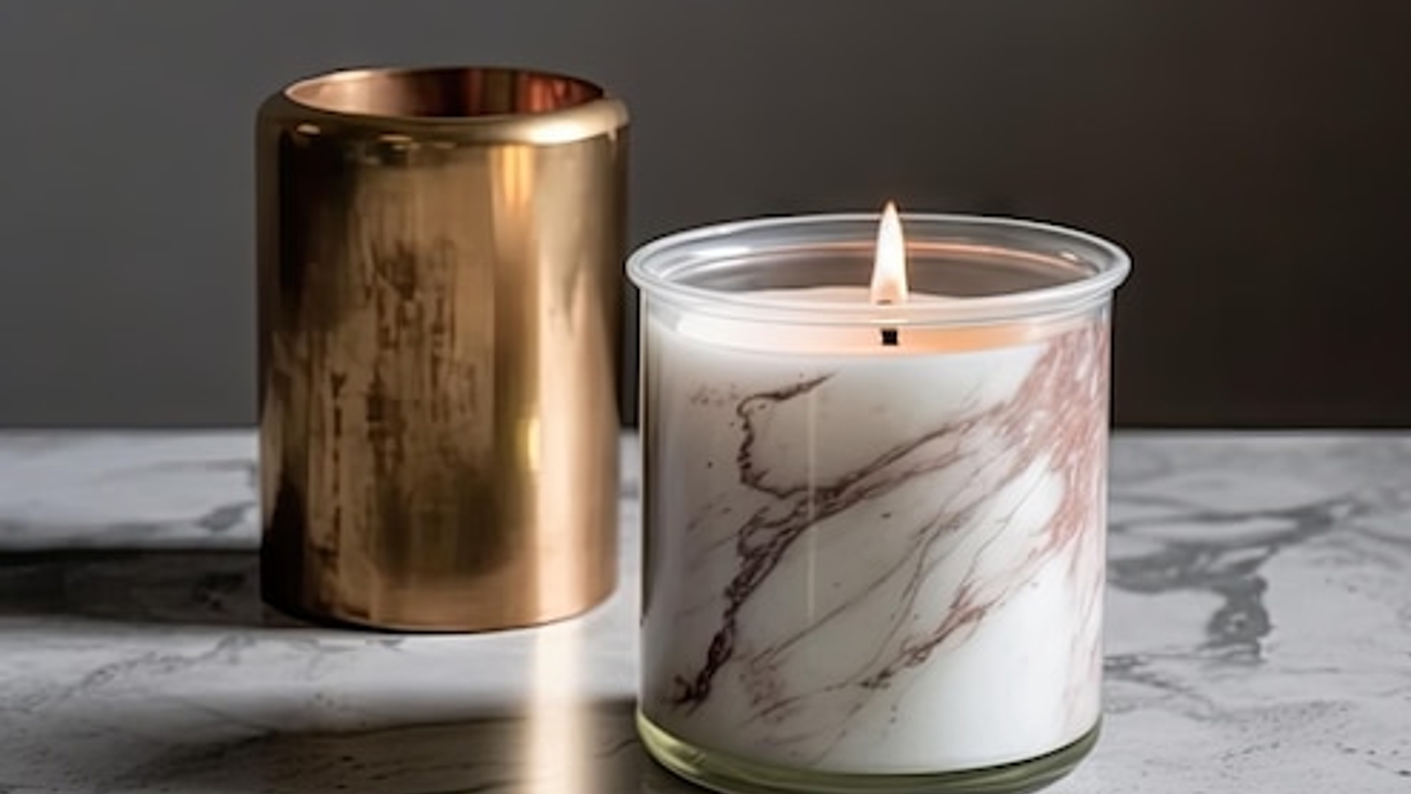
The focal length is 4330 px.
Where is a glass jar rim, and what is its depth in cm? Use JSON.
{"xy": [855, 238], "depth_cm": 77.6}
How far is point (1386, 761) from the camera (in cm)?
74.9
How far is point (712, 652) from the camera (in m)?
0.722
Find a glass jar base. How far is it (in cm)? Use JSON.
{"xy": [858, 784], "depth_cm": 71.7}
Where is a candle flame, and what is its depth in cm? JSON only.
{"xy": [889, 261], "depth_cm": 73.2}
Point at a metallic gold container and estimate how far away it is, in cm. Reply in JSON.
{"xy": [441, 344], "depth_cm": 79.4}
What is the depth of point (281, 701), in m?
0.769
